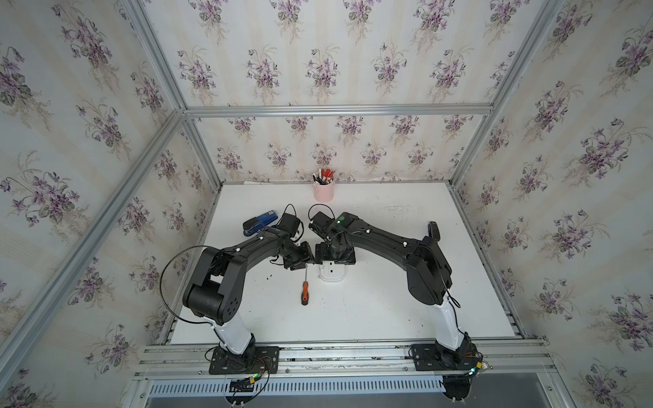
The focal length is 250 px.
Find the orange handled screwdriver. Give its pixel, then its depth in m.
(305, 295), 0.853 m
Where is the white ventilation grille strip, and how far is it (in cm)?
(435, 384), 71.5 cm
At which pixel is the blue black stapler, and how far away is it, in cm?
(251, 224), 101.8 cm
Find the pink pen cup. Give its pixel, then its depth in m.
(324, 193), 1.148 m
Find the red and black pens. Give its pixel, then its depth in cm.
(324, 177), 111.1 cm
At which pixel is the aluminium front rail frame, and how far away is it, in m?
(511, 359), 0.761 m
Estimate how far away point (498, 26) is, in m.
0.786
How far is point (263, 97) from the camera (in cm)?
95.1
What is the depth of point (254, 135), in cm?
107.4
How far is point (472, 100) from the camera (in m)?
0.963
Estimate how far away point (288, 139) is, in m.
1.083
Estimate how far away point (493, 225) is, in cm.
102.6
